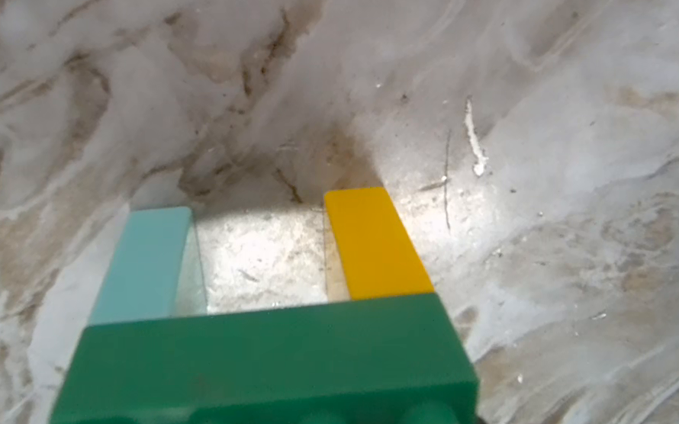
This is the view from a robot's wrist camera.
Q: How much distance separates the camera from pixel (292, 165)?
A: 12.2 centimeters.
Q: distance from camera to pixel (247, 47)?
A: Maybe 10.7 centimeters.
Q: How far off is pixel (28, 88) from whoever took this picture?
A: Maybe 10.3 centimeters.
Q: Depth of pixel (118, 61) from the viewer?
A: 10.4 centimeters, roughly.
